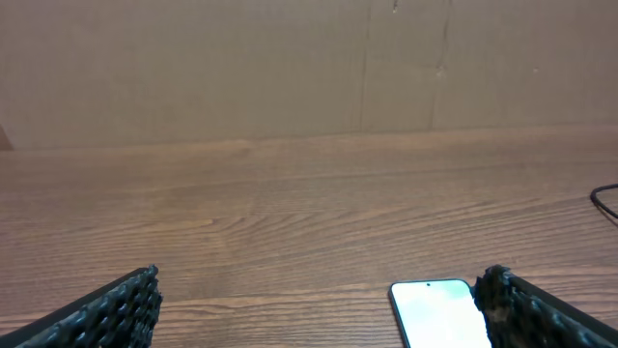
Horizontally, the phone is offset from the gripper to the right.
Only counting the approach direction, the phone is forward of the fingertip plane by 11.3 centimeters.
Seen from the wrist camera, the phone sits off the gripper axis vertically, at 15.6 centimeters down.
